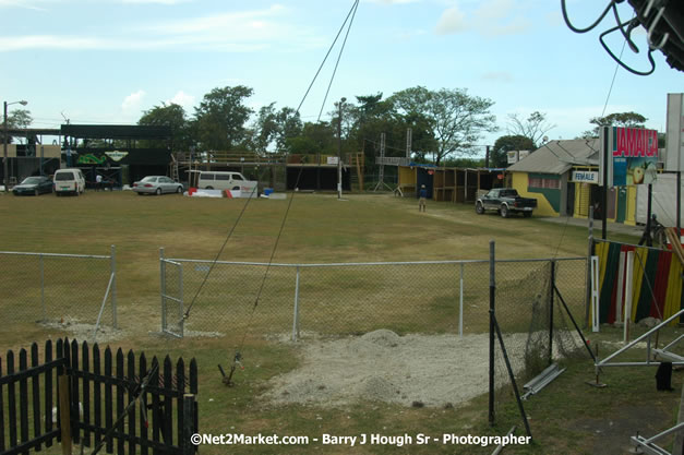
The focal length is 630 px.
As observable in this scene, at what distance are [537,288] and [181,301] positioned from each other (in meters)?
5.71

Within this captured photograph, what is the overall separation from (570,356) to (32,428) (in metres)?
7.06

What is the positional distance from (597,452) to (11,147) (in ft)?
215

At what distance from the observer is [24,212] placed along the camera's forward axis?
106 ft

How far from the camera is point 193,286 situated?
47.0ft

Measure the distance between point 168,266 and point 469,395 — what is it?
765 cm

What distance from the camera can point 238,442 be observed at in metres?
6.42

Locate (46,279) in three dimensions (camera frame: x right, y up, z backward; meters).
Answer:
(-7.17, -1.27, -15.18)

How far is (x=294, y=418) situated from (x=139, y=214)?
90.6 feet

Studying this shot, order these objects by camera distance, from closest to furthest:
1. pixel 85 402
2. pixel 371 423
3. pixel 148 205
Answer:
pixel 85 402
pixel 371 423
pixel 148 205

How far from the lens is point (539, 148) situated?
42.3m

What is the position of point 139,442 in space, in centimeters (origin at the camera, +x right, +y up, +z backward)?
(-174, -184, -535)

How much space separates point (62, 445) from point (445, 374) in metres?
4.70

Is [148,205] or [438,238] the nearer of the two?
[438,238]

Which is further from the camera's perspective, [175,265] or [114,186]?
[114,186]

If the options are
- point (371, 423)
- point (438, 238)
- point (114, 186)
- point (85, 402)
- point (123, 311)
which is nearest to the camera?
point (85, 402)

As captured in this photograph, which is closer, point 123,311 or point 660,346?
point 660,346

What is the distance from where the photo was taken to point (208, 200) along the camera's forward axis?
45.5 metres

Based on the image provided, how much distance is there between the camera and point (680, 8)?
5320 mm

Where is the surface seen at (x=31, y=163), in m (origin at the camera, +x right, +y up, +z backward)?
(-31.51, 6.52, -63.41)

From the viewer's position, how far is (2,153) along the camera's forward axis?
61.0 m

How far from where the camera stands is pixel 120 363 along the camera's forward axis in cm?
546

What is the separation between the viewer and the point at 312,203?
45250 millimetres
